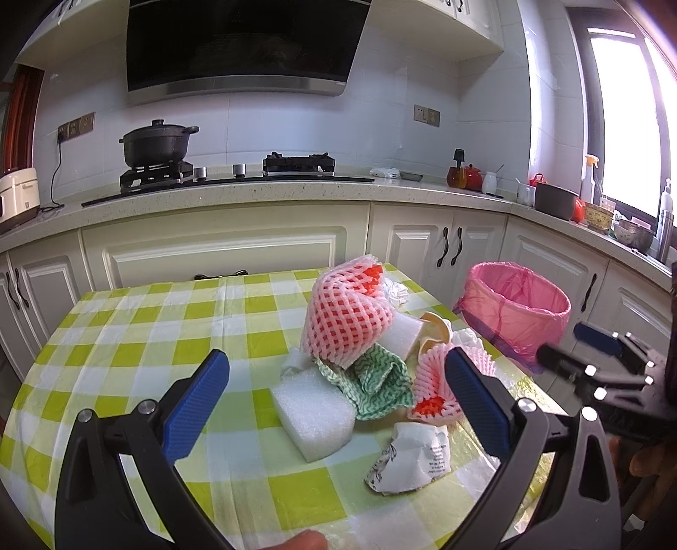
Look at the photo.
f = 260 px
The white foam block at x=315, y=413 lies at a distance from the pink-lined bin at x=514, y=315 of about 35.0 centimetres.
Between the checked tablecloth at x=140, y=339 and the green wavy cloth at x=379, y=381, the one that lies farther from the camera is the checked tablecloth.
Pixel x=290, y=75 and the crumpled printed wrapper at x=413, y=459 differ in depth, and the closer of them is the crumpled printed wrapper at x=413, y=459.
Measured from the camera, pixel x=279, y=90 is 86.4 centimetres away.
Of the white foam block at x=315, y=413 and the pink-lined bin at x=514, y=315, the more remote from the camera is the pink-lined bin.
